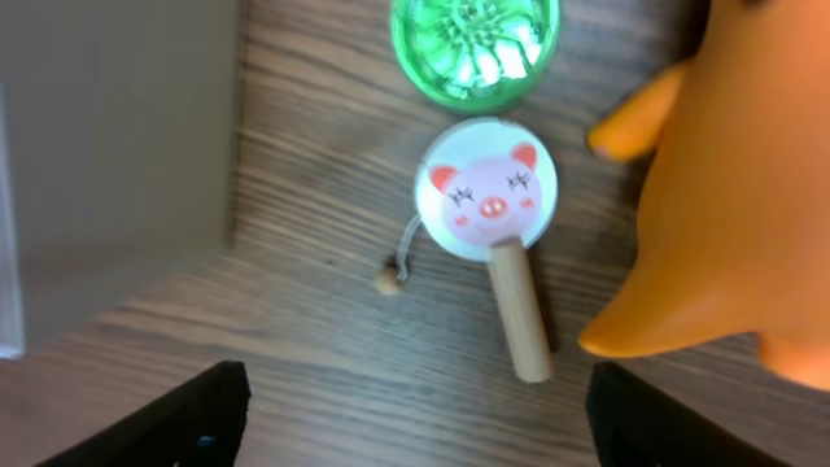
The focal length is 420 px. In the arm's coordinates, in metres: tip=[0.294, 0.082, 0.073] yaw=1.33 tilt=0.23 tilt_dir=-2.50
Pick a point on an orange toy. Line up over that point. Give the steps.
Orange toy: at (726, 195)
Where the gripper would land: (448, 262)
Offset right in the picture ≈ 0.071 m
Offset up in the picture ≈ 0.040 m
Picture right, in the arm's axes = (cos(yaw), sin(yaw)) = (cos(1.33), sin(1.33)) = (0.238, 0.971)
Picture up, in the arm's axes = (-sin(yaw), cos(yaw)) = (-0.971, 0.238)
Move = offset right · picture right + offset up · picture up = 0.071 · (0.238, 0.971) + 0.040 · (-0.971, 0.238) = (-0.022, 0.078) m
Goal = tip + move = (0.294, 0.082) + (-0.022, 0.078) = (0.272, 0.160) m
Distance to move = √((-0.022)² + 0.078²) = 0.081 m
Lined up before moving (within 0.02 m)? 0.081 ≥ 0.02, so no
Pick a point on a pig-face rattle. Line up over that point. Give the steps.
Pig-face rattle: at (486, 201)
Where the gripper would land: (448, 262)
Offset right in the picture ≈ 0.014 m
Offset up in the picture ≈ 0.030 m
Picture right, in the arm's axes = (cos(yaw), sin(yaw)) = (cos(1.33), sin(1.33)) = (0.238, 0.971)
Picture up, in the arm's axes = (-sin(yaw), cos(yaw)) = (-0.971, 0.238)
Move = offset right · picture right + offset up · picture up = 0.014 · (0.238, 0.971) + 0.030 · (-0.971, 0.238) = (-0.026, 0.021) m
Goal = tip + move = (0.294, 0.082) + (-0.026, 0.021) = (0.268, 0.103) m
Distance to move = √((-0.026)² + 0.021²) = 0.033 m
Lined up before moving (within 0.02 m)? 0.033 ≥ 0.02, so no
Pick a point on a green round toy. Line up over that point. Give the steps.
Green round toy: at (476, 47)
Where the gripper would land: (448, 262)
Offset right in the picture ≈ 0.009 m
Offset up in the picture ≈ 0.078 m
Picture right, in the arm's axes = (cos(yaw), sin(yaw)) = (cos(1.33), sin(1.33)) = (0.238, 0.971)
Picture up, in the arm's axes = (-sin(yaw), cos(yaw)) = (-0.971, 0.238)
Move = offset right · picture right + offset up · picture up = 0.009 · (0.238, 0.971) + 0.078 · (-0.971, 0.238) = (-0.074, 0.027) m
Goal = tip + move = (0.294, 0.082) + (-0.074, 0.027) = (0.220, 0.109) m
Distance to move = √((-0.074)² + 0.027²) = 0.079 m
Lined up before moving (within 0.02 m)? 0.079 ≥ 0.02, so no
